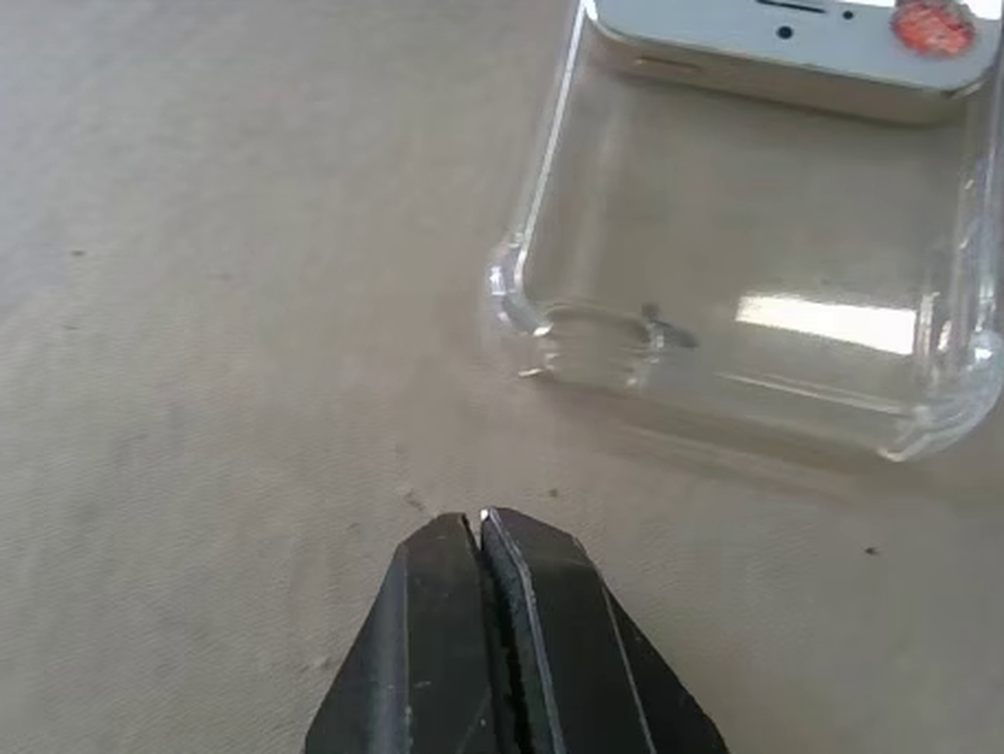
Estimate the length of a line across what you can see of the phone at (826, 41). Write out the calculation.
Real size ≈ 5.1 cm
Edge pixels: (600, 41), (1000, 41)
Apparent size = 1000 - 600 = 400 px
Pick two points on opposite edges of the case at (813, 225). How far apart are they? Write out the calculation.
Real size ≈ 6.1 cm
Edge pixels: (534, 169), (995, 262)
Apparent size = √((995 - 534)² + (262 - 169)²) = 470 px
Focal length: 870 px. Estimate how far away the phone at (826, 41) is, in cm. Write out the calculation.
Distance from the camera = focal length × real size / apparent size = 870 × 5.1 / 400 = 11.1 cm
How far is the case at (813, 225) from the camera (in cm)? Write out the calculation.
Distance from the camera = focal length × real size / apparent size = 870 × 6.1 / 470 = 11.3 cm
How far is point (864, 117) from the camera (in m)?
0.12
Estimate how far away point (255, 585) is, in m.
0.11
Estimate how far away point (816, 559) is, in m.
0.11
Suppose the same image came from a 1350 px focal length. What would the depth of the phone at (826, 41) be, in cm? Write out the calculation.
Distance from the camera = focal length × real size / apparent size = 1350 × 5.1 / 400 = 17.2 cm
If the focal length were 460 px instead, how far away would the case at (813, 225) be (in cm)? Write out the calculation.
Distance from the camera = focal length × real size / apparent size = 460 × 6.1 / 470 = 6.0 cm
